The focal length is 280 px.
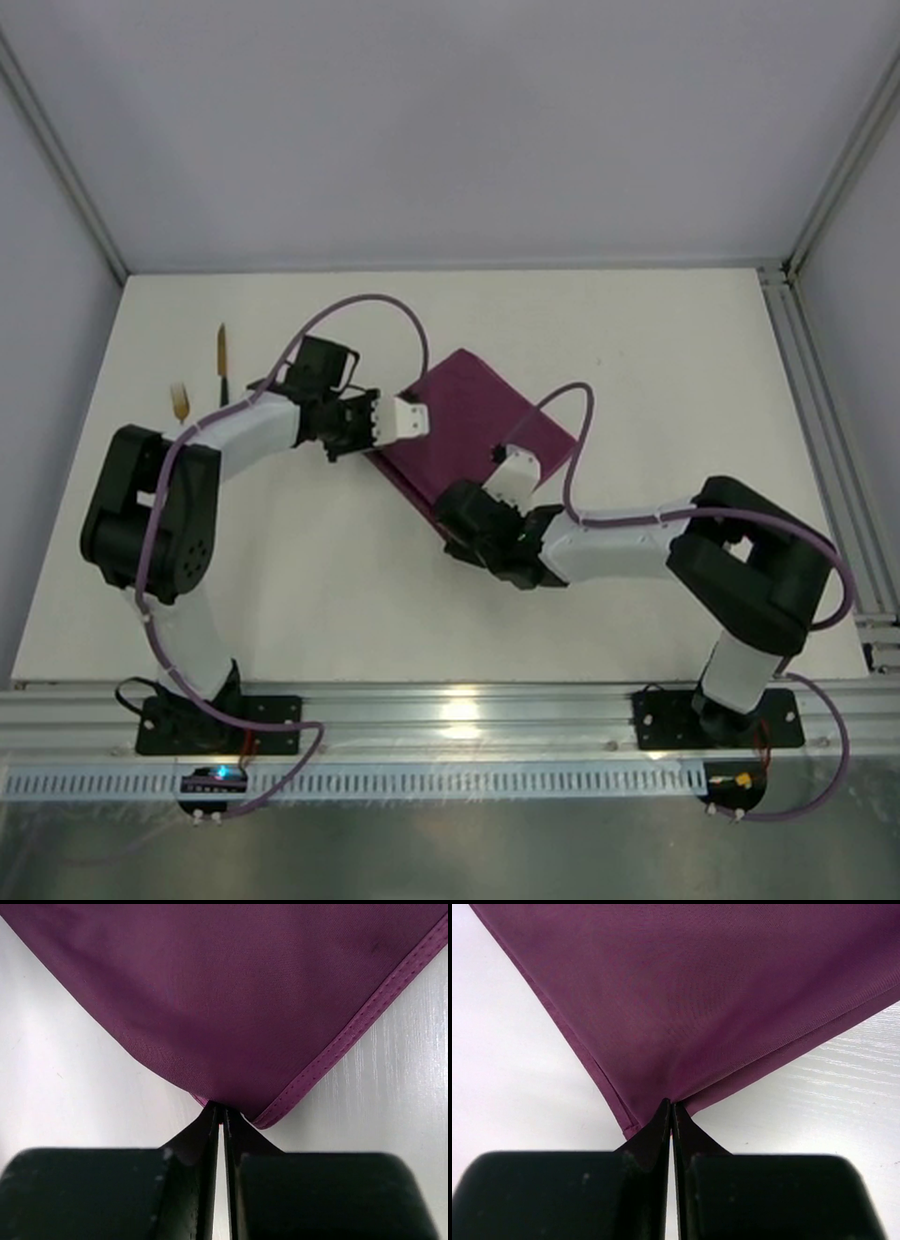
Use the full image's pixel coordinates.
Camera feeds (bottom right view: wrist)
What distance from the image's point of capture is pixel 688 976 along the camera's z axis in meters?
0.142

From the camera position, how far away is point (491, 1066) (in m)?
0.216

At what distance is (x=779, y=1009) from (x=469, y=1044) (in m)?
0.232

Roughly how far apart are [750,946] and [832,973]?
3.8 centimetres

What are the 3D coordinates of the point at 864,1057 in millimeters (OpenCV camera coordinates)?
(90, -8, 131)

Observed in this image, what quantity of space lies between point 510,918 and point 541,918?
2.1cm

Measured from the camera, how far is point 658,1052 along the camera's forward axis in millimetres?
157

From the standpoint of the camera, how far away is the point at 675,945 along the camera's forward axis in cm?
13.9

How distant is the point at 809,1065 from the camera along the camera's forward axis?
14.0 centimetres

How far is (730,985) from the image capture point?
0.447 feet

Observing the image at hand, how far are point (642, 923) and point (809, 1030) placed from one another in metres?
0.100

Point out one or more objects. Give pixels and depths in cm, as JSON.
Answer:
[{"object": "napkin", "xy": [697, 995], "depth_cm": 14.3}]

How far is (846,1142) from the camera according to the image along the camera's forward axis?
14.5cm

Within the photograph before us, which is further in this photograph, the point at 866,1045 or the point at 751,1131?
the point at 751,1131

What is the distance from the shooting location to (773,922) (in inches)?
4.83

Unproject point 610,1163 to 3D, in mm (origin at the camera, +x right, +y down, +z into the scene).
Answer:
(-8, 11, 34)

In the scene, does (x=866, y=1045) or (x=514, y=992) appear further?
(x=514, y=992)

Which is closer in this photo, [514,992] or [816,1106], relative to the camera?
[816,1106]
